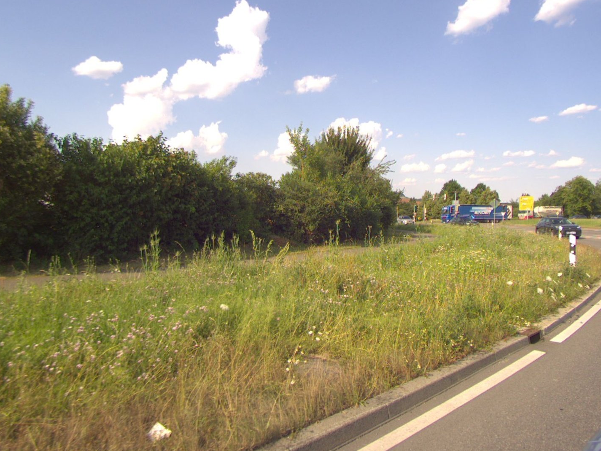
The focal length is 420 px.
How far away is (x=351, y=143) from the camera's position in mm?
36717

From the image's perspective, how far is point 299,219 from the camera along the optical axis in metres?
16.8

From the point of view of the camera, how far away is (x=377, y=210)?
22.9 metres

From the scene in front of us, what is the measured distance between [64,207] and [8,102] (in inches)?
95.2

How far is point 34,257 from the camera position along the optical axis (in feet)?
31.6

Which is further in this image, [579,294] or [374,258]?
[374,258]

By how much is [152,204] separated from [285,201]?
666cm

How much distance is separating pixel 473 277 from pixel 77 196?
867cm

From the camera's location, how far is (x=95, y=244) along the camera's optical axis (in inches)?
407

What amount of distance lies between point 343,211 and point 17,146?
11792mm

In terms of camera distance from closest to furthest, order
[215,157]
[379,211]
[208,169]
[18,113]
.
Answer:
[18,113], [208,169], [215,157], [379,211]

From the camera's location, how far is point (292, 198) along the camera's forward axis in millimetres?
16580

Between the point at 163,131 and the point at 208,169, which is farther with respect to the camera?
the point at 208,169

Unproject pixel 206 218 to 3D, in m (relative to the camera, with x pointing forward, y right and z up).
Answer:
(12.94, -2.93, 0.21)

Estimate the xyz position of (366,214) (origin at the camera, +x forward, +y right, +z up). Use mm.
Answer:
(20408, 3156, 503)

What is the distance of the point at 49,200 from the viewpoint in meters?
9.44

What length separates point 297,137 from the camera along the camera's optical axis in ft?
61.3

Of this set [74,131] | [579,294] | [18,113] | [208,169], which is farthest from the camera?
[208,169]

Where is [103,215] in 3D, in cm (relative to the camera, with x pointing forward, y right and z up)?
(1001, -483, 23)

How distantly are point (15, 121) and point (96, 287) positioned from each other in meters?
5.22

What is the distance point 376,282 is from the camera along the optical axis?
688 centimetres

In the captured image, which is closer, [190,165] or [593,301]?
[593,301]

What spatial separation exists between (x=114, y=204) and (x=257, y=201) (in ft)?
24.4
